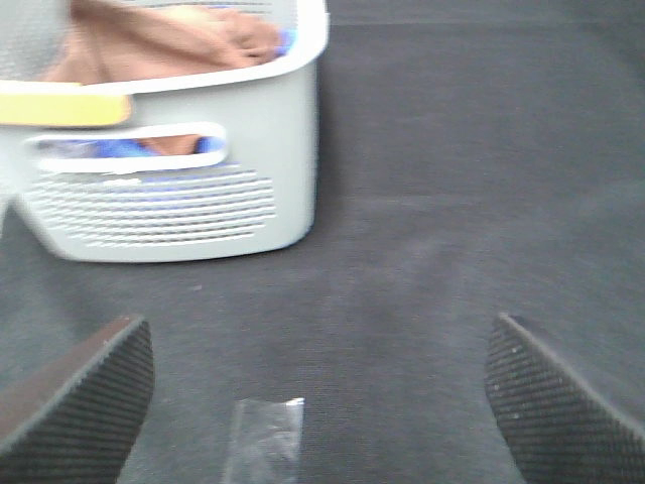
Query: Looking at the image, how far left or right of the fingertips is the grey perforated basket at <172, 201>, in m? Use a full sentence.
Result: Relative to the jaws, the side-to-side position of the grey perforated basket at <172, 201> is 0.107 metres to the left.
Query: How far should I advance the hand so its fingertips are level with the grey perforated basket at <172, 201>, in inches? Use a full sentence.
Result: Measured along the approach axis, the fingertips are short of the grey perforated basket at <172, 201> by 10.0 inches.
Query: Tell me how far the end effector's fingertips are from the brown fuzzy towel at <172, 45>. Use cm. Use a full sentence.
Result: Distance from the claw tips to the brown fuzzy towel at <172, 45> is estimated at 38.8 centimetres.
